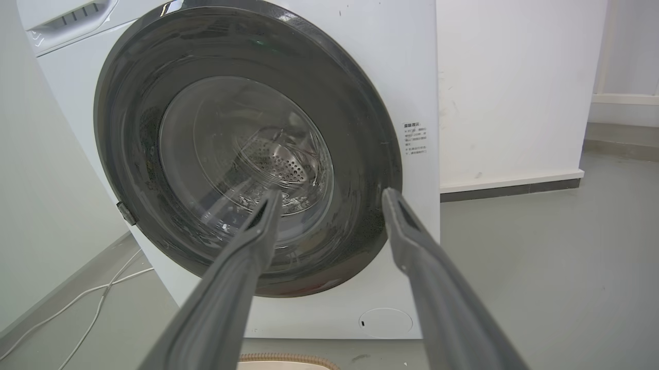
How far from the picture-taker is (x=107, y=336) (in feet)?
2.57

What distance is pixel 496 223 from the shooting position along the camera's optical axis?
0.87 metres

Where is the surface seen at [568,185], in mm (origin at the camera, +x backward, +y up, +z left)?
(-940, -13, -926)

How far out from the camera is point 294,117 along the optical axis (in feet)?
1.28

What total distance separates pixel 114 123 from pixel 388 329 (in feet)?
2.15

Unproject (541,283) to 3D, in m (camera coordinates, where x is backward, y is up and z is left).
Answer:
(-0.628, -0.260, -0.549)

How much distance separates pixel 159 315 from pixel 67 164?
80.4 centimetres

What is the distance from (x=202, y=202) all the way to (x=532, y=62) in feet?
3.39

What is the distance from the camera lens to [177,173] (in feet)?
1.50

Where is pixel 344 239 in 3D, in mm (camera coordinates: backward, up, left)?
(-416, -93, -29)

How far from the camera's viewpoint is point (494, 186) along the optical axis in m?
0.99

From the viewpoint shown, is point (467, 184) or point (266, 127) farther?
point (467, 184)

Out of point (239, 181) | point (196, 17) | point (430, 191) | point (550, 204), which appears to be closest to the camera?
point (196, 17)

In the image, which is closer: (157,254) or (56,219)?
(157,254)

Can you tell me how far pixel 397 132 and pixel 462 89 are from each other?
0.67 metres

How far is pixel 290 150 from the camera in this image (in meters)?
0.44

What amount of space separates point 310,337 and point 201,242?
35.5cm

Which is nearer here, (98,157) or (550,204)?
(98,157)

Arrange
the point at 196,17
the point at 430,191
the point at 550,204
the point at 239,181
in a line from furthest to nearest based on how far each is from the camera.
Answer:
the point at 550,204 > the point at 239,181 > the point at 430,191 > the point at 196,17

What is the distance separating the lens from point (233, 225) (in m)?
0.50

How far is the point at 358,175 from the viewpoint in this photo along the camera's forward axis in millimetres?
364

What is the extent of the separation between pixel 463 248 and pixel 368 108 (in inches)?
27.34

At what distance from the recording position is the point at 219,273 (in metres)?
0.07
